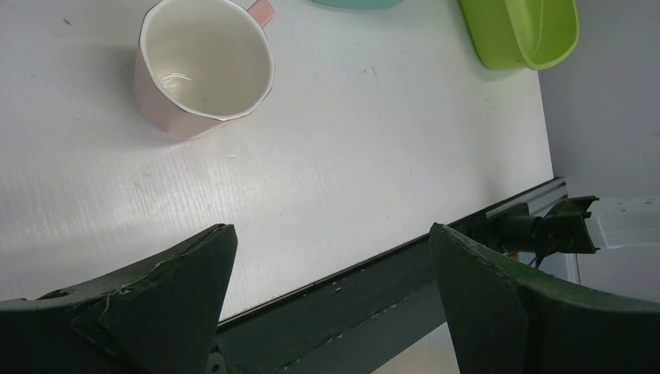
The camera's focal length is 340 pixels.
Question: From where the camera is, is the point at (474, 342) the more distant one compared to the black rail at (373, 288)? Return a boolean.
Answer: False

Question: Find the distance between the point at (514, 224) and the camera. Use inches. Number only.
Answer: 22.4

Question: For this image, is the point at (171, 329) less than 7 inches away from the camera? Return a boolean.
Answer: True

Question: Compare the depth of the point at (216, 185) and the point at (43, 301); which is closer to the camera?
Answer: point at (43, 301)

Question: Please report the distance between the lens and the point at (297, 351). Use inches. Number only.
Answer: 14.2

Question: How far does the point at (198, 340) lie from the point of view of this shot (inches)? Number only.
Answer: 4.4

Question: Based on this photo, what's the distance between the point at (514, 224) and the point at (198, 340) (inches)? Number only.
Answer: 22.7

